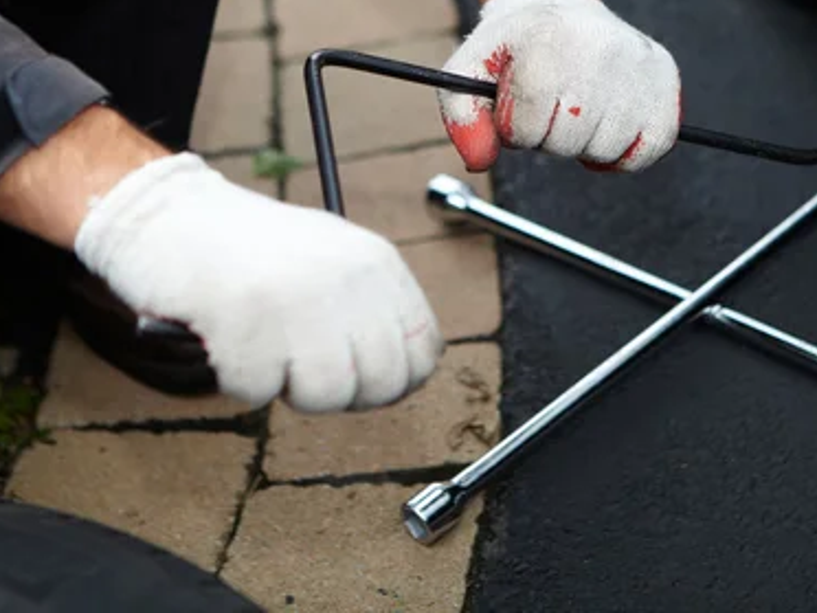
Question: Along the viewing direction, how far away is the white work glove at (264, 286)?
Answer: The depth is 90cm.

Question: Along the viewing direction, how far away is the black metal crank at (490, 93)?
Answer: The depth is 101cm.

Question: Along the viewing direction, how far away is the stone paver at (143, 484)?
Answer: The depth is 122cm.

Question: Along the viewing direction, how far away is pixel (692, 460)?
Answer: The depth is 120cm.

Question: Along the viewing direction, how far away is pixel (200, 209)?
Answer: The depth is 92cm.

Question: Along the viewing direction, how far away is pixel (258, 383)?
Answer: The depth is 91cm.

